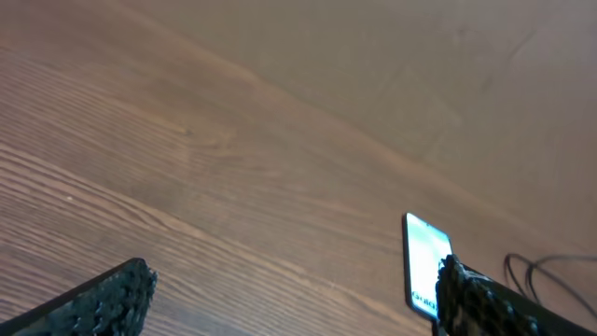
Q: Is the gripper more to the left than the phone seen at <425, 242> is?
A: Yes
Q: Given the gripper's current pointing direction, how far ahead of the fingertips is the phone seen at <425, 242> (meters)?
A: That'd be 0.249 meters.
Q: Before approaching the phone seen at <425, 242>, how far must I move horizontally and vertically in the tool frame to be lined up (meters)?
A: It's 0.169 meters right and 0.194 meters down in the gripper's frame.
